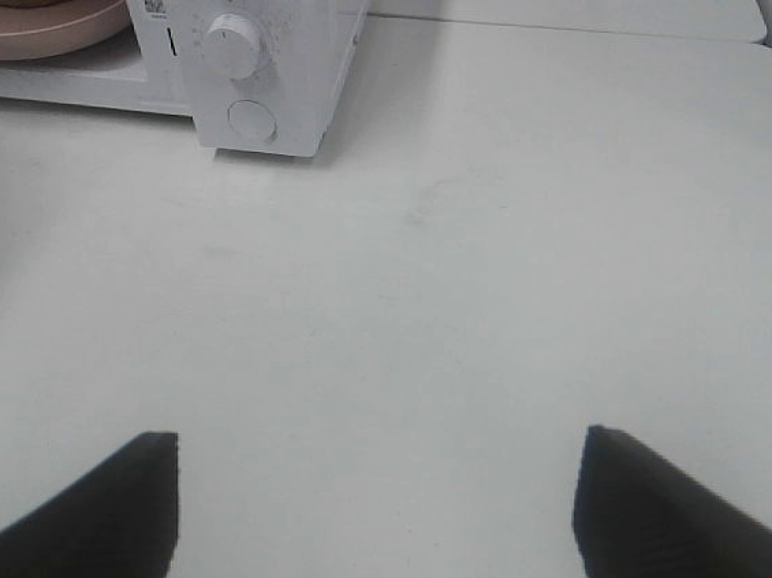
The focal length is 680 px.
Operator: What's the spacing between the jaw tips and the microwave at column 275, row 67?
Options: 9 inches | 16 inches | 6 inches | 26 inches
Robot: 16 inches
